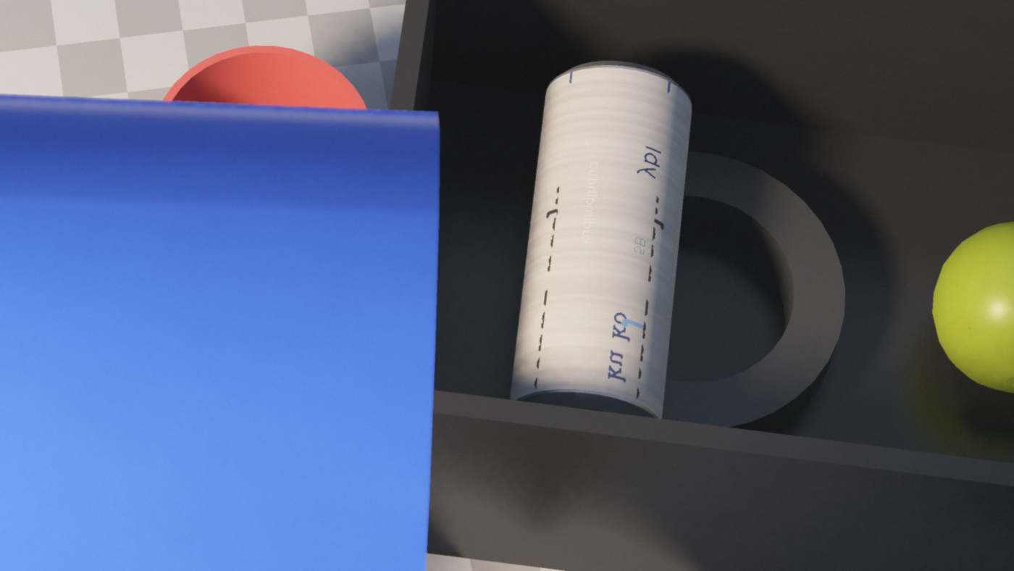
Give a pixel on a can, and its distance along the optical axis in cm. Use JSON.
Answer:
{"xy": [603, 240], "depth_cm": 110.4}

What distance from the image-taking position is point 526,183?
1.203 metres

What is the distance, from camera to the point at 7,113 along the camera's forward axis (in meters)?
0.536

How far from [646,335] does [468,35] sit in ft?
0.511

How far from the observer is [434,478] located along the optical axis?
1076 mm

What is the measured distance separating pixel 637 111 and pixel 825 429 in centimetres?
13.9

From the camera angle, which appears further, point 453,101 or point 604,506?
point 453,101

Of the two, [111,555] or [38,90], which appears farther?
[38,90]

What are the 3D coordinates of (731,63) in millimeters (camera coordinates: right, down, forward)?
(84, -82, 1185)

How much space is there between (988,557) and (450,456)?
0.187 metres

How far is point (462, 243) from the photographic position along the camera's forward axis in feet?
3.903

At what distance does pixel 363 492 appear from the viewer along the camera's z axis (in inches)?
19.95

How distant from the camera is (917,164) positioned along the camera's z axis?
1.216 metres

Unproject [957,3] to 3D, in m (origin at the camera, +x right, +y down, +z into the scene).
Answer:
(0.160, -0.100, 1.132)

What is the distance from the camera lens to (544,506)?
3.565 ft

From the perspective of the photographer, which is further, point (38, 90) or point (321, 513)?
point (38, 90)

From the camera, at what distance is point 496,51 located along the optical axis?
3.927 feet

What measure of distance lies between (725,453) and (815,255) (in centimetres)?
15.7
